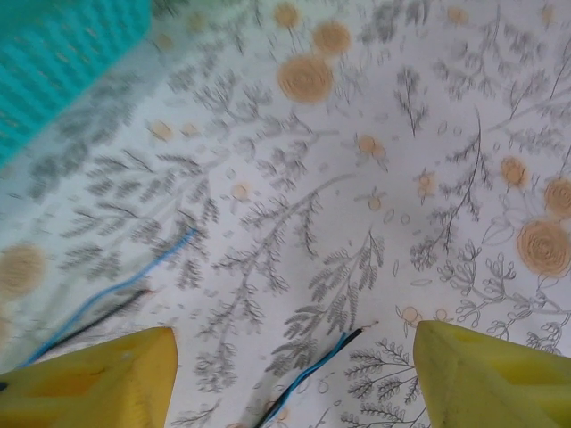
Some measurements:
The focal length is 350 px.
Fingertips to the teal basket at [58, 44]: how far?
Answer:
About 18.1 cm from the teal basket at [58, 44].
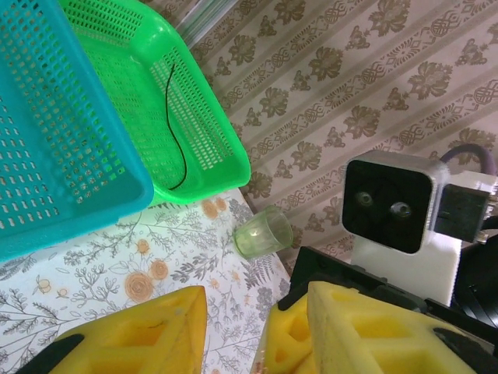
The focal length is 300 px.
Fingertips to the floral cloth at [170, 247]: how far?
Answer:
About 38.2 cm from the floral cloth at [170, 247].
